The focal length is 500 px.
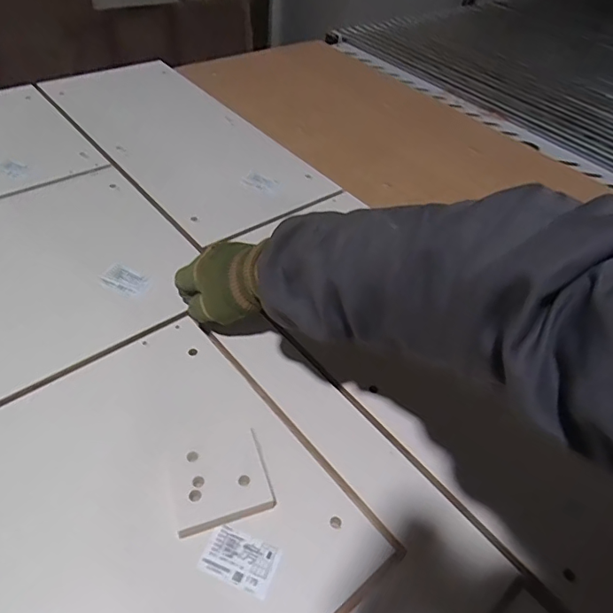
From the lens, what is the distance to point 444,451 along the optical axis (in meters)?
0.491

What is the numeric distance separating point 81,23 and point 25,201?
210.0 centimetres

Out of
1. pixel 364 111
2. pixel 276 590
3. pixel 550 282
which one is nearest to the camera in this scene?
pixel 550 282

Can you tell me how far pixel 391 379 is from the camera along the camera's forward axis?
0.522 m

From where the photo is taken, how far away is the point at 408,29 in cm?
147.8

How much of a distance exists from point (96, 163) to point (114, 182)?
58 mm

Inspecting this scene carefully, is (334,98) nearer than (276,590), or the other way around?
(276,590)

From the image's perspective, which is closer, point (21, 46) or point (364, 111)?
point (364, 111)

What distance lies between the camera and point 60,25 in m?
2.280

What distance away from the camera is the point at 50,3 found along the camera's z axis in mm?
2209

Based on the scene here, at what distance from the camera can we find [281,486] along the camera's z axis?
1.448 feet

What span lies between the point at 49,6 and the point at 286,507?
2.592 m

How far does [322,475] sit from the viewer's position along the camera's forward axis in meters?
0.456

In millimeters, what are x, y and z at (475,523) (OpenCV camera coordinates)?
(151, 194, 444)

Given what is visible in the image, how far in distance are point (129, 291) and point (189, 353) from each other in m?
0.129

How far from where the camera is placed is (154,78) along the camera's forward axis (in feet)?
3.440

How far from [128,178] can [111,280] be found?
229mm

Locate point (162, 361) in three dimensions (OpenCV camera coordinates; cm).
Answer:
(-15.4, 5.9, 53.1)

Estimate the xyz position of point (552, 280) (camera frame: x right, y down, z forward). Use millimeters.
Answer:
(108, -11, 218)

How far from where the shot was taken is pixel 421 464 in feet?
1.571

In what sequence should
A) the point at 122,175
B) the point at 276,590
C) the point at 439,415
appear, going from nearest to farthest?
the point at 276,590
the point at 439,415
the point at 122,175

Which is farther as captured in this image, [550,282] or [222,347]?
[222,347]

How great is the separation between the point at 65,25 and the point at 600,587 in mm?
2790
